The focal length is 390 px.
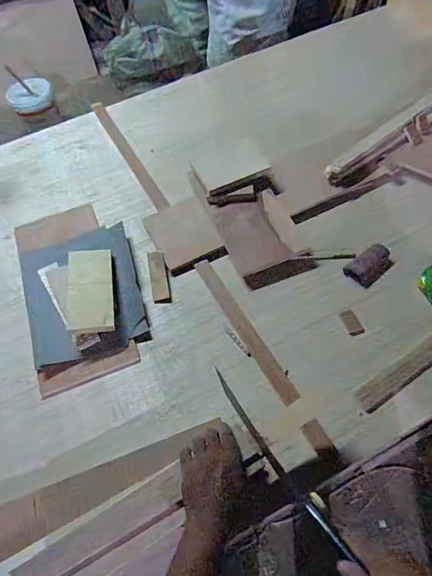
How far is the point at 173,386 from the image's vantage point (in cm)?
72.7

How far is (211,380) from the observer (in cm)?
72.4

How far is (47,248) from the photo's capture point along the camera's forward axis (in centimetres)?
90.8

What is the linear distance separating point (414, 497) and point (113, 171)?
987mm

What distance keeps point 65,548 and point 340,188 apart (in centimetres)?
87.6

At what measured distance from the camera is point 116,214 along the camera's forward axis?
96.9 centimetres

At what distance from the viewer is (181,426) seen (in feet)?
2.25

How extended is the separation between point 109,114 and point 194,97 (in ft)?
0.89

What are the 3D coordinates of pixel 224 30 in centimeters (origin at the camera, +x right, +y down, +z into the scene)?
(4.0, -116.4, 185.8)

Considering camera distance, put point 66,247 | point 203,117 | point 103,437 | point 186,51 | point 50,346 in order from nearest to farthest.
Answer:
point 103,437
point 50,346
point 66,247
point 203,117
point 186,51

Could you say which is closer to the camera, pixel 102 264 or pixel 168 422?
pixel 168 422

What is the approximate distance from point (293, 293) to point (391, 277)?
19.8 centimetres

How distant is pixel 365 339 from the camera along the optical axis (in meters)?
0.74

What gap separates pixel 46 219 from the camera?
3.192 feet

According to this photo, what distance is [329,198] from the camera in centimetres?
92.3

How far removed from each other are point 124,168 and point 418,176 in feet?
2.42

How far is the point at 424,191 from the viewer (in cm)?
92.2

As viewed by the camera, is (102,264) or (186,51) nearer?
(102,264)

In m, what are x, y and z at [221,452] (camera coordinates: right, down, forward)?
(0.008, 0.248, 0.568)

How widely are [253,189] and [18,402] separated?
0.66m

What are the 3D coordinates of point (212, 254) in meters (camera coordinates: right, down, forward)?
(-0.007, -0.070, 0.862)

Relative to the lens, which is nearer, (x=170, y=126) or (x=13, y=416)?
(x=13, y=416)

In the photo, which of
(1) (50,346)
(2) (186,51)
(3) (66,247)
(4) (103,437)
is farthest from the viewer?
(2) (186,51)
